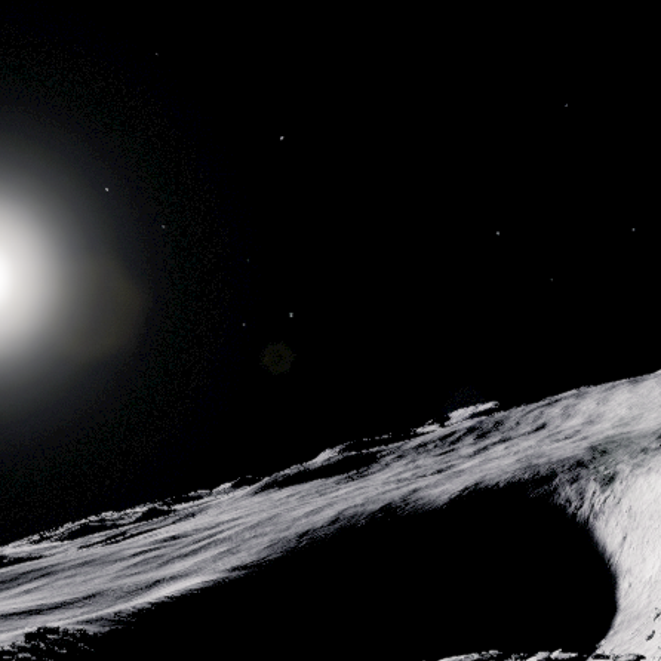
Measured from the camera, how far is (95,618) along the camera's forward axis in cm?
5988

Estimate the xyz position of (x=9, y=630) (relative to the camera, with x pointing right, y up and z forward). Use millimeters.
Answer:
(-52746, -50530, 76884)

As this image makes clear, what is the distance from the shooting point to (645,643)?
44139 millimetres

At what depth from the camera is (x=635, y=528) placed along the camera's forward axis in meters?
63.5

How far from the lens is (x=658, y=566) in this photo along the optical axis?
54.7 meters

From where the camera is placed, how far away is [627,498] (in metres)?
69.1

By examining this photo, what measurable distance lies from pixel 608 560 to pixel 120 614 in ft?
228

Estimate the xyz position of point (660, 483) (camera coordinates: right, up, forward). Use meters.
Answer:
(49.96, -23.65, 66.13)

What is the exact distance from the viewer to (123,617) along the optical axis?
62.0m

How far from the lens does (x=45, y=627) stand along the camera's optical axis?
167ft

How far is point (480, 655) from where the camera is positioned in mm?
17394

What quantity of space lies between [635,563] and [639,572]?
83.4 inches

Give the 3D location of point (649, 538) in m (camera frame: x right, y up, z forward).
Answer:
(44.35, -29.22, 59.86)

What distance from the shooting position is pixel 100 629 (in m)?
55.5

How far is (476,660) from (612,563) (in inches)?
2392
